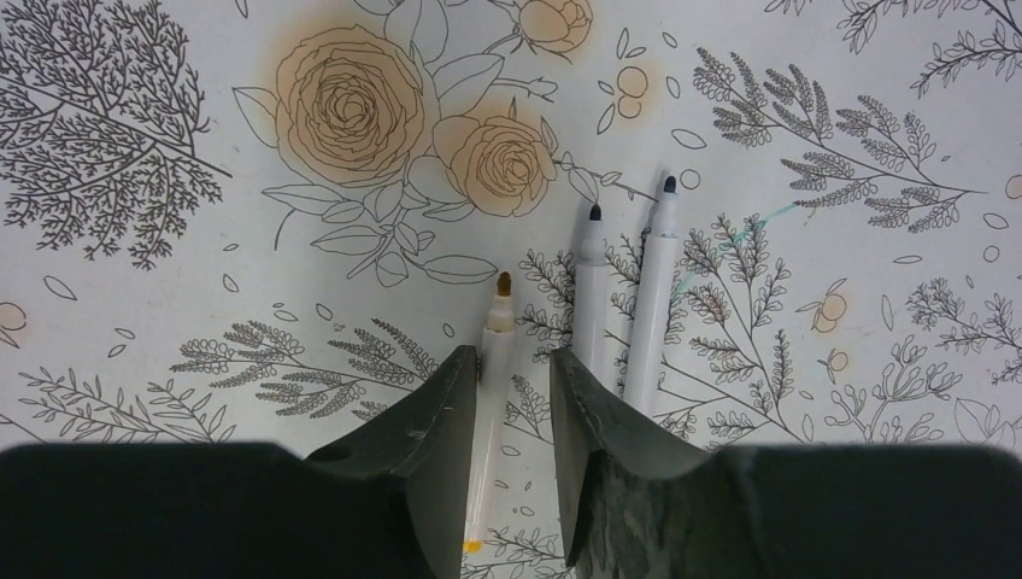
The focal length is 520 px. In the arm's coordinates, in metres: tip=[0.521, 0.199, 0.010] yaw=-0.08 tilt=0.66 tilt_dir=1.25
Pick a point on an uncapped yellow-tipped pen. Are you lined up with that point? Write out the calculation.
Uncapped yellow-tipped pen: pixel (494, 326)
Spot straight below the gripper: (509, 352)
Error right in the image: about -0.005 m
Error up in the image: about 0.009 m
Image right, in the arm's axes = (cos(yaw), sin(yaw)) = (cos(-0.08), sin(-0.08)) = (0.997, -0.080)
Image up, in the arm's axes = (-sin(yaw), cos(yaw)) = (0.080, 0.997)
Move = error right * image right + error up * image up = -0.005 * (0.997, -0.080) + 0.009 * (0.080, 0.997) = (-0.004, 0.009) m
Goal = tip + move = (0.521, 0.199) + (-0.004, 0.009) = (0.517, 0.208) m
Length of the move = sqrt((-0.004)^2 + 0.009^2) = 0.010 m
Lined up (within 0.02 m)? 0.010 < 0.02, so yes
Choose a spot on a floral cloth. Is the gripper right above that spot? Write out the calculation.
Floral cloth: pixel (181, 302)
Spot straight below the gripper: (509, 352)
Error right in the image: about -0.087 m
Error up in the image: about 0.020 m
Image right, in the arm's axes = (cos(yaw), sin(yaw)) = (cos(-0.08), sin(-0.08)) = (0.997, -0.080)
Image up, in the arm's axes = (-sin(yaw), cos(yaw)) = (0.080, 0.997)
Move = error right * image right + error up * image up = -0.087 * (0.997, -0.080) + 0.020 * (0.080, 0.997) = (-0.085, 0.027) m
Goal = tip + move = (0.521, 0.199) + (-0.085, 0.027) = (0.436, 0.226) m
Length of the move = sqrt((-0.085)^2 + 0.027^2) = 0.089 m
Lined up (within 0.02 m)? 0.089 >= 0.02, so no
